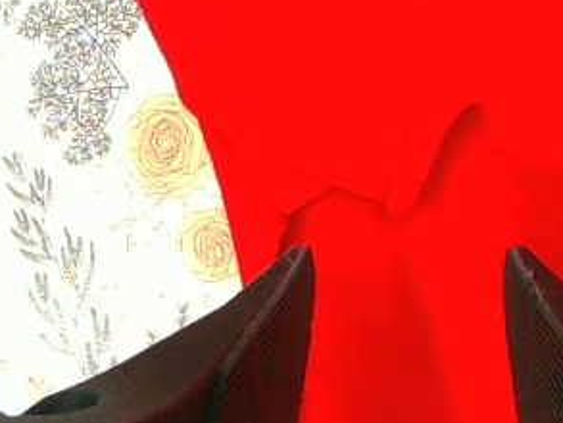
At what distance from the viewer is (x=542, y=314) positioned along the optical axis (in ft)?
0.34

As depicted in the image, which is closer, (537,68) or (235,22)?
(537,68)

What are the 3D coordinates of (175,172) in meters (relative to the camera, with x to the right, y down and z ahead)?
(-0.038, -0.015, 0.290)

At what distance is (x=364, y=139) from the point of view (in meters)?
0.25

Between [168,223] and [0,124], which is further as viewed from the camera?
[0,124]

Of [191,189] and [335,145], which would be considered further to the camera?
[191,189]

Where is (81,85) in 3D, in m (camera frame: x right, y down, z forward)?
(-0.077, -0.049, 0.308)

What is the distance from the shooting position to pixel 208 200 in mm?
284

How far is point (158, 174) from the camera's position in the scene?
29.4 cm

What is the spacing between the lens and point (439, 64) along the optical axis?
0.784 feet

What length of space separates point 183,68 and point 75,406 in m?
0.20

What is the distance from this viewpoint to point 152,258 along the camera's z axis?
0.29 metres

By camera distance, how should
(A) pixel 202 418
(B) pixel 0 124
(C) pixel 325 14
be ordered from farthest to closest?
(B) pixel 0 124 → (C) pixel 325 14 → (A) pixel 202 418

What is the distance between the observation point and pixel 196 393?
0.270ft

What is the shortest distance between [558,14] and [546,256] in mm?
76

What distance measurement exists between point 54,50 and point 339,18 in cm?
12.5

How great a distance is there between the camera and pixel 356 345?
0.26 metres

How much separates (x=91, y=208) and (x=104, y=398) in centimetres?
23.3

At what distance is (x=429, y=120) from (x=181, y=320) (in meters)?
0.12

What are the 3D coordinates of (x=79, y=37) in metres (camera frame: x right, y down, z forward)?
(-0.078, -0.068, 0.309)

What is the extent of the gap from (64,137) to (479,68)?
167mm

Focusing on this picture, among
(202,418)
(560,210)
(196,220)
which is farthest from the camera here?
(196,220)

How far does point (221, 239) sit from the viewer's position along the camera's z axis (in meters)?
0.28
